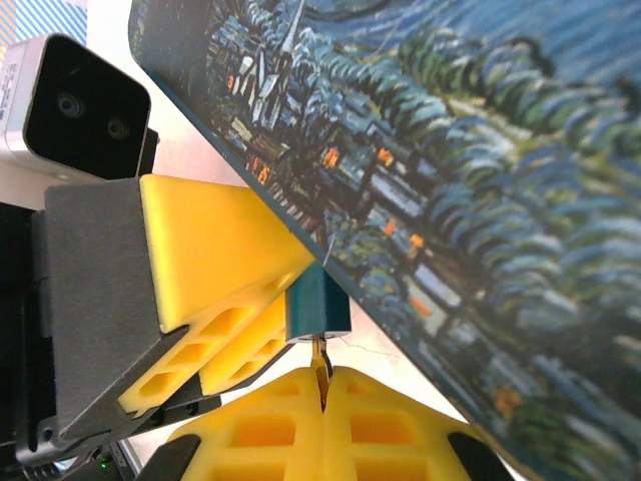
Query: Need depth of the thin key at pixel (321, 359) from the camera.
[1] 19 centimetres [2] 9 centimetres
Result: 2
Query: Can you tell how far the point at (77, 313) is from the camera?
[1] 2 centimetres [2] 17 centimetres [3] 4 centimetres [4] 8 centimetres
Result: 4
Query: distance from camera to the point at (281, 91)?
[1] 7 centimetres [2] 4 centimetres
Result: 1
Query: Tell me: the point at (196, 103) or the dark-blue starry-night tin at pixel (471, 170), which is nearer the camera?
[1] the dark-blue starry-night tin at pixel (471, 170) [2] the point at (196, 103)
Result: 1
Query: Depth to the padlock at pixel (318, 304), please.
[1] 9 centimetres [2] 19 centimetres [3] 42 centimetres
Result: 1
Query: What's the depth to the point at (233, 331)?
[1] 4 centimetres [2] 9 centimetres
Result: 2
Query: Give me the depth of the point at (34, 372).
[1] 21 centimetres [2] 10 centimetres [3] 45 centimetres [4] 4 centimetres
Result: 2
